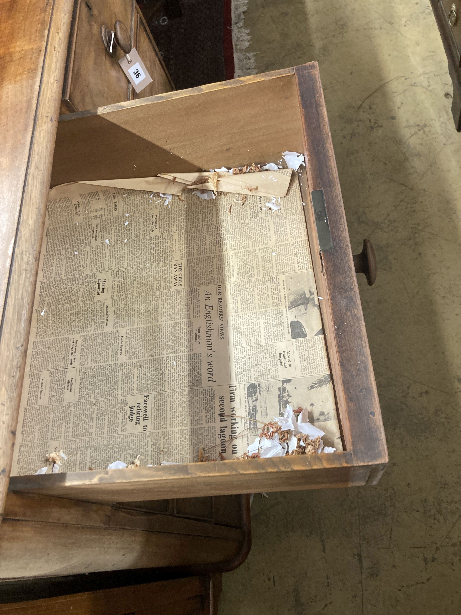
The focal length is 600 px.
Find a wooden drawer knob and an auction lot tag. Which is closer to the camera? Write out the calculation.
Wooden drawer knob: pixel (366, 262), depth ≈ 70.4 cm
Auction lot tag: pixel (135, 71), depth ≈ 86.3 cm
Depths: 70.4 < 86.3
Closer to the camera: wooden drawer knob
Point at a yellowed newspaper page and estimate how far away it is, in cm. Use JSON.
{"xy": [170, 329], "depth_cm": 72.5}
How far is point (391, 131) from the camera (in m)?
1.096
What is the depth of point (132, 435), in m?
0.661
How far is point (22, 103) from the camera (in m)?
0.631
